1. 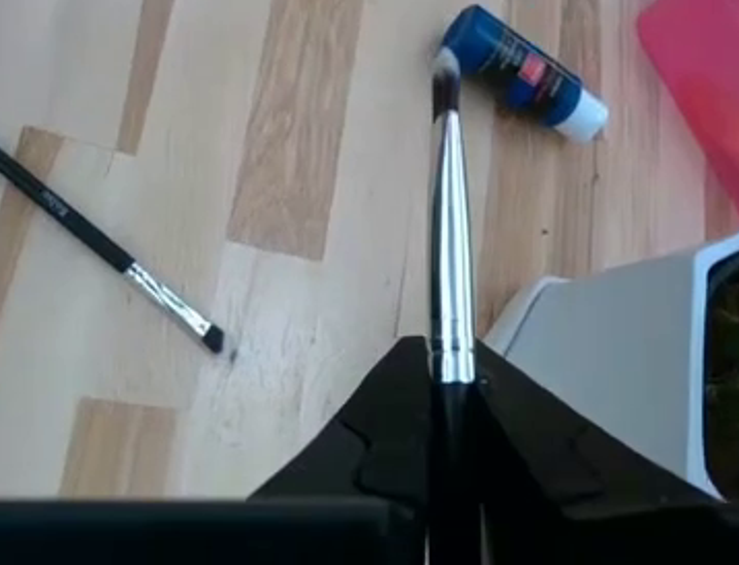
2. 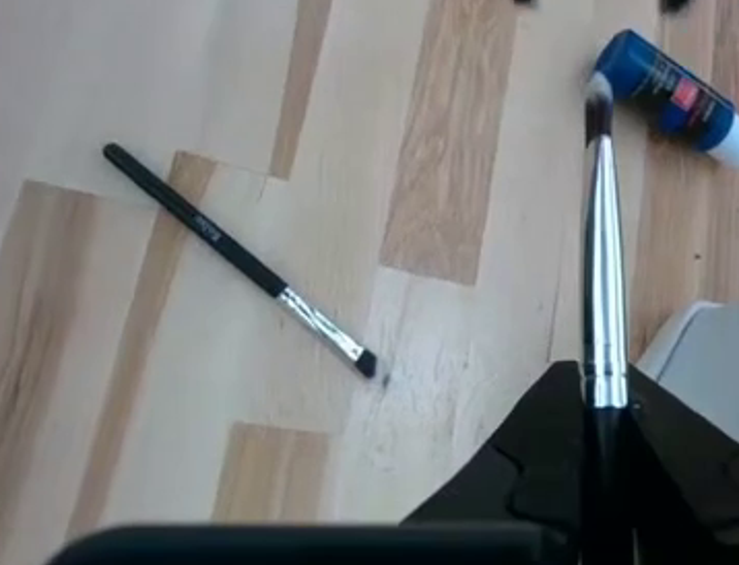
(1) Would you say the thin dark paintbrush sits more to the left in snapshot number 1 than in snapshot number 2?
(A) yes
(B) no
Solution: A
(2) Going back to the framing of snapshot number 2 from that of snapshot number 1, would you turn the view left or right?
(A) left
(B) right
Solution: A
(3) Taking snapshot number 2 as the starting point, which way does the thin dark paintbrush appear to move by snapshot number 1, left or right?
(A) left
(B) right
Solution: A
